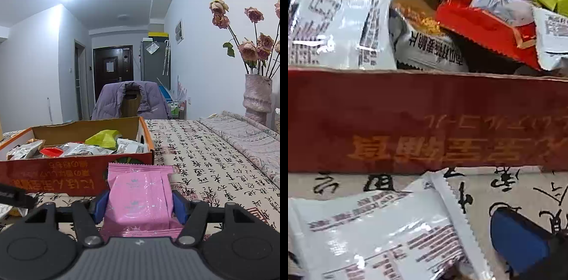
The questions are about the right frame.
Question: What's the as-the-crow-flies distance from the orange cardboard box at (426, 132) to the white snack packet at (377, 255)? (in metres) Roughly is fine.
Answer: 0.06 m

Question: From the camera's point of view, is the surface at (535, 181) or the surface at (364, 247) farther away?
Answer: The surface at (535, 181)

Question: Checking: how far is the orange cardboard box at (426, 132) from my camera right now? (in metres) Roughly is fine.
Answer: 0.16 m

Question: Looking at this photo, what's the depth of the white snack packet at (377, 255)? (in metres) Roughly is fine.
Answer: 0.14 m

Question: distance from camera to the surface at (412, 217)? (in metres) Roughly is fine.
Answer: 0.15 m

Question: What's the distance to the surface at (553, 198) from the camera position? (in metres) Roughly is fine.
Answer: 0.19 m

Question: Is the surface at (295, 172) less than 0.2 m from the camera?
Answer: Yes

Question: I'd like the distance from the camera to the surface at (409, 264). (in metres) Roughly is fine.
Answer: 0.14 m

